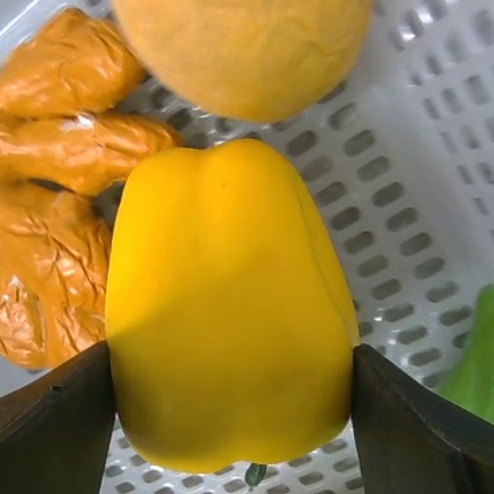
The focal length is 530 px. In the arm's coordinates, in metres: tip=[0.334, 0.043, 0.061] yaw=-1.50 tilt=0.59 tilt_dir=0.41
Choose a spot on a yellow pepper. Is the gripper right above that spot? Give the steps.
Yellow pepper: pixel (233, 326)
Spot straight below the gripper: (232, 356)
Error right in the image ≈ 0.006 m
Error up in the image ≈ 0.019 m
Image right, in the arm's axes = (cos(yaw), sin(yaw)) = (cos(-1.50), sin(-1.50)) = (0.071, -0.997)
Image up, in the arm's axes = (-sin(yaw), cos(yaw)) = (0.997, 0.071)
Move = error right × image right + error up × image up = 0.006 × (0.071, -0.997) + 0.019 × (0.997, 0.071) = (0.019, -0.005) m
Goal = tip + move = (0.334, 0.043) + (0.019, -0.005) = (0.353, 0.038) m
Distance to move = √(0.019² + (-0.005)²) = 0.01965 m
Lined up (within 0.02 m)? 0.01965 < 0.02, so yes
